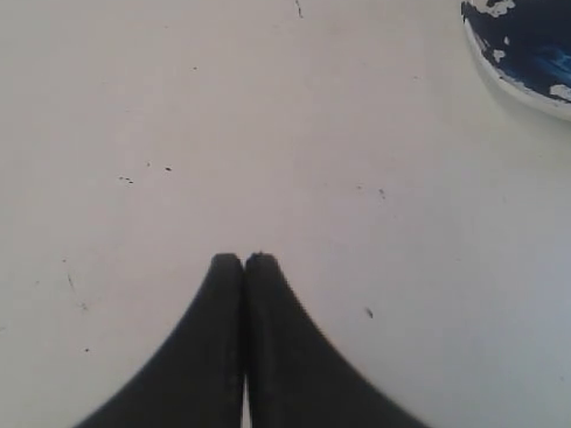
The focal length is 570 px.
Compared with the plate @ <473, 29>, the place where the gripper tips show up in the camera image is lower.
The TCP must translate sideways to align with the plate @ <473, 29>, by 17.6cm to the right.
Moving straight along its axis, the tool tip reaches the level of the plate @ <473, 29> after 33.3cm.
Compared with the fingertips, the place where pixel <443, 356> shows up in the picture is lower.
